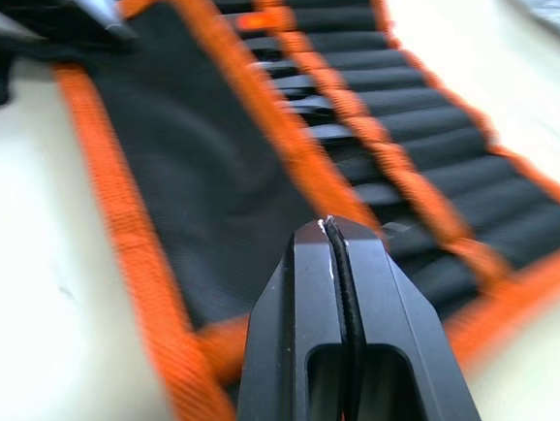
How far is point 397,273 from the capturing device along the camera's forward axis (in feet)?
0.23

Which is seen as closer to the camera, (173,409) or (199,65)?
(173,409)

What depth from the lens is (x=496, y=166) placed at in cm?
16.0

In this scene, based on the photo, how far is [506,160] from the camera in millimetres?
164

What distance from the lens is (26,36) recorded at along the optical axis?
14.7 cm

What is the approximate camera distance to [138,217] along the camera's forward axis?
116 millimetres

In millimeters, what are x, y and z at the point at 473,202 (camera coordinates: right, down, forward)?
(73, -3, 140)

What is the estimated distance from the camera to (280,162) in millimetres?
134

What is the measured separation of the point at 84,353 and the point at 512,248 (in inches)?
5.24

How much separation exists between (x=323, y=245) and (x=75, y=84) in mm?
124

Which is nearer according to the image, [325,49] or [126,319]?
[126,319]

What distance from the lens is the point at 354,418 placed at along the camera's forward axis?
0.06 meters

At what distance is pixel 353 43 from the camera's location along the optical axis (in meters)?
0.19

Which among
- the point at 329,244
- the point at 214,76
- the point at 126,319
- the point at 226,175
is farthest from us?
the point at 214,76

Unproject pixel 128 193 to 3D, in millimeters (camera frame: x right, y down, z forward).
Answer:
(-48, -5, 120)

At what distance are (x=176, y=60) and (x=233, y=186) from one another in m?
0.07

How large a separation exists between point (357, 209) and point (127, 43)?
11.6 cm

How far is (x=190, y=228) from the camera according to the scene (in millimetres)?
118

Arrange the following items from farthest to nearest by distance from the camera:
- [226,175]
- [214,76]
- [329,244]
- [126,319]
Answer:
[214,76], [226,175], [126,319], [329,244]

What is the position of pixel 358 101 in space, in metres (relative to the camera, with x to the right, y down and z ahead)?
(0.035, -0.048, 0.165)

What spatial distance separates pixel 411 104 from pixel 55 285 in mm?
156

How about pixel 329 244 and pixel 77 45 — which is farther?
pixel 77 45

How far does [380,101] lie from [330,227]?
0.10 metres
